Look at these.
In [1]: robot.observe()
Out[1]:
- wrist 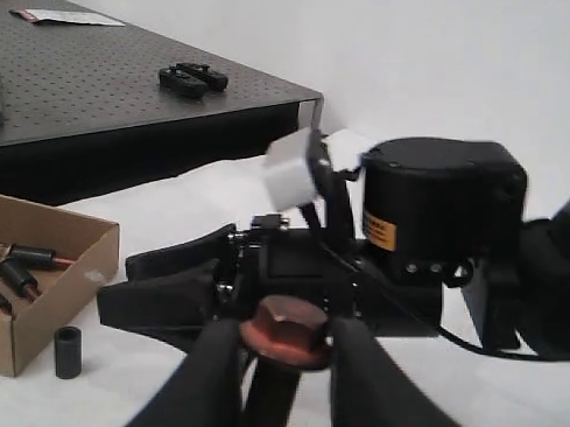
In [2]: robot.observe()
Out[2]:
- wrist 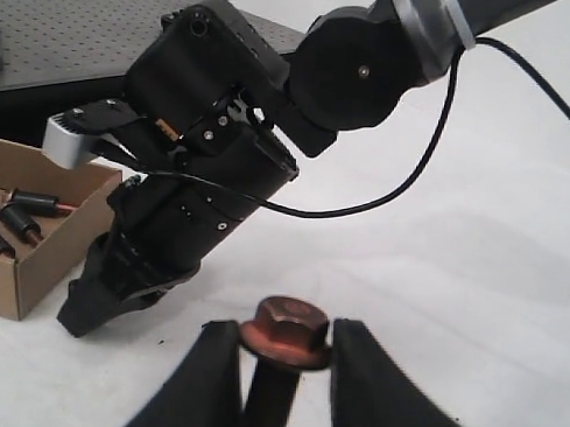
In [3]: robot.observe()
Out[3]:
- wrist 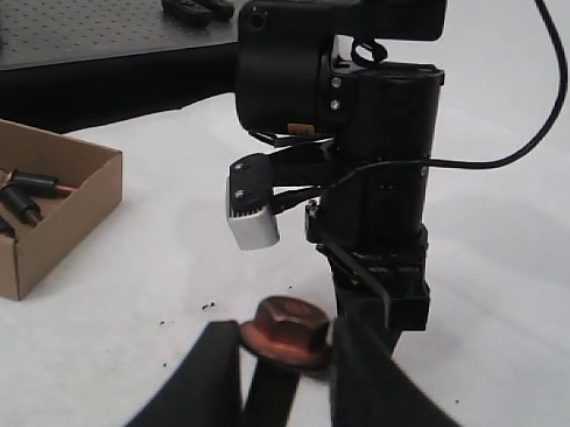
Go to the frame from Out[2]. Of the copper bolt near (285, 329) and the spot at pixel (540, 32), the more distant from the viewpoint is the spot at pixel (540, 32).
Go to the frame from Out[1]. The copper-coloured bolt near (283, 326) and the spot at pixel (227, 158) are 76.9 centimetres apart.
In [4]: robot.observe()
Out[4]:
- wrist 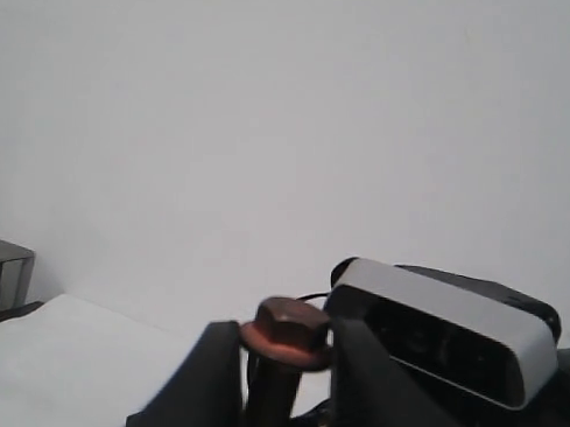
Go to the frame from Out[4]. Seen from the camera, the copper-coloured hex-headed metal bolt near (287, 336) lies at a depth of 11.3 centimetres.
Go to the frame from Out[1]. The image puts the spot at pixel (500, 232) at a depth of 28.1 centimetres.
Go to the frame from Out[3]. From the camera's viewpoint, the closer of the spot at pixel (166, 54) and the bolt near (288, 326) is the bolt near (288, 326).
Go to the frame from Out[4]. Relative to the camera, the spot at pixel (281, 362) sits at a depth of 11.0 centimetres.
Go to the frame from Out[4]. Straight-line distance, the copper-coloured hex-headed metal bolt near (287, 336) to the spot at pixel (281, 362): 0.5 centimetres.
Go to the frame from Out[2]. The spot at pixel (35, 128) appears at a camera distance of 62.9 centimetres.
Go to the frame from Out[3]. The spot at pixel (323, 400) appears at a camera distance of 36.4 centimetres.
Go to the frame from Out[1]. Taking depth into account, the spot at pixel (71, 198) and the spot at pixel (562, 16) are 64.5 centimetres apart.
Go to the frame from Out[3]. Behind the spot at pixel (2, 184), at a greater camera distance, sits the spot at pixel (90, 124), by 20.1 centimetres.
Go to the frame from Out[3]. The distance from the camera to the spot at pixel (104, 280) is 42.5 centimetres.
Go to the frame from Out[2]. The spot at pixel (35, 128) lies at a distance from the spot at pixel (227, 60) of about 42.0 centimetres.
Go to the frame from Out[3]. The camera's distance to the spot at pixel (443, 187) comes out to 64.1 centimetres.
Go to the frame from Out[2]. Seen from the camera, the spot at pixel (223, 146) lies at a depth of 30.4 centimetres.
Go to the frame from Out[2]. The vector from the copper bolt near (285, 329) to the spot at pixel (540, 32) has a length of 76.4 centimetres.
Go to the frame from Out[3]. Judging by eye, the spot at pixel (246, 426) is 11.4 centimetres from the camera.
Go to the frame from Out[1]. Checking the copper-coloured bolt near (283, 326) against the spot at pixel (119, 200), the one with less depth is the copper-coloured bolt near (283, 326).
